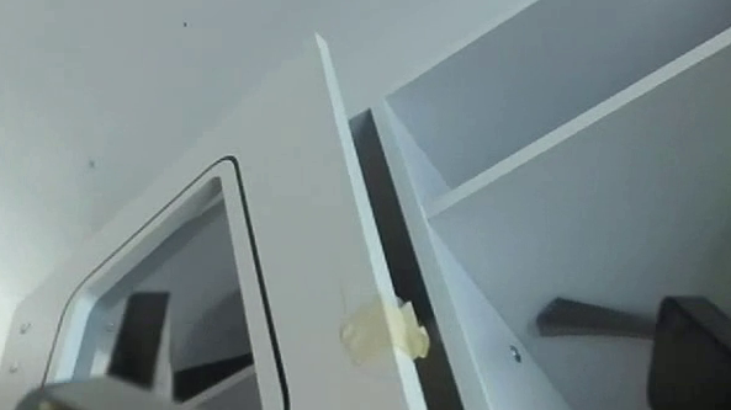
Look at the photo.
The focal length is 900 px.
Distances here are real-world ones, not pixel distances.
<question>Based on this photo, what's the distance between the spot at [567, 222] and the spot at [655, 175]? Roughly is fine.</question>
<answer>4 cm</answer>
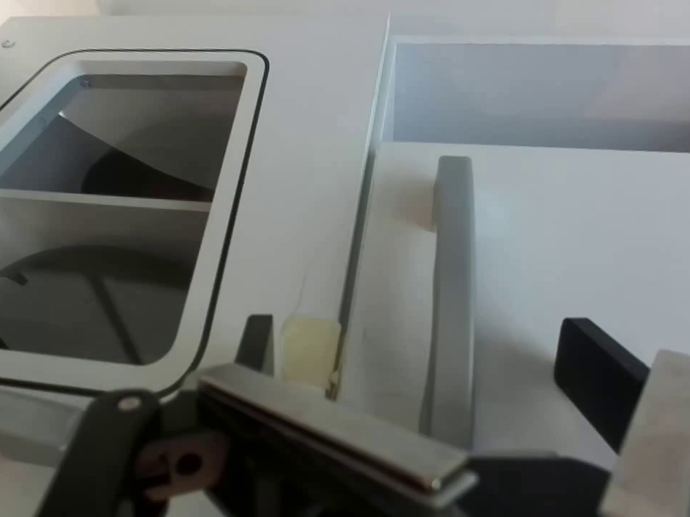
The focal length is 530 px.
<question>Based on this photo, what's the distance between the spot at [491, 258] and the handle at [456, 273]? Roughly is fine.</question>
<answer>4 cm</answer>
